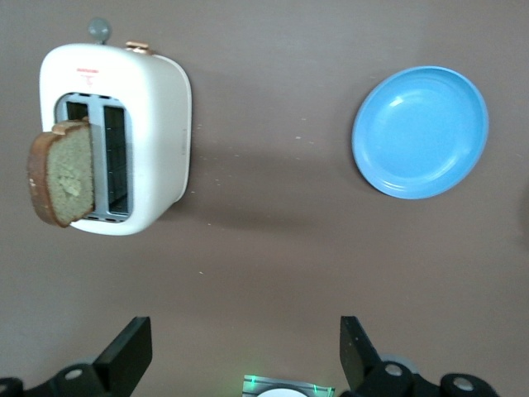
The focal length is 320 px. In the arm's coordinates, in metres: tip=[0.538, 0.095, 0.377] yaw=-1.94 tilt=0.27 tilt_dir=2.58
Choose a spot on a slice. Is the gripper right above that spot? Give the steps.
Slice: at (59, 161)
Spot straight below the gripper: (272, 158)
Gap right in the image ~ -0.206 m
Gap up in the image ~ 0.047 m
Image right, in the arm's axes = (cos(yaw), sin(yaw)) = (cos(-1.94), sin(-1.94)) = (-0.361, -0.933)
Image up, in the arm's axes = (-sin(yaw), cos(yaw)) = (0.933, -0.361)
Move = gap right * image right + gap up * image up = -0.206 * (-0.361, -0.933) + 0.047 * (0.933, -0.361) = (0.118, 0.175) m
New position = tip + move = (0.538, 0.095) + (0.118, 0.175) = (0.656, 0.270) m
Length of the move = sqrt(0.118**2 + 0.175**2) = 0.211 m
Lined up (within 0.02 m)? 0.211 >= 0.02, so no
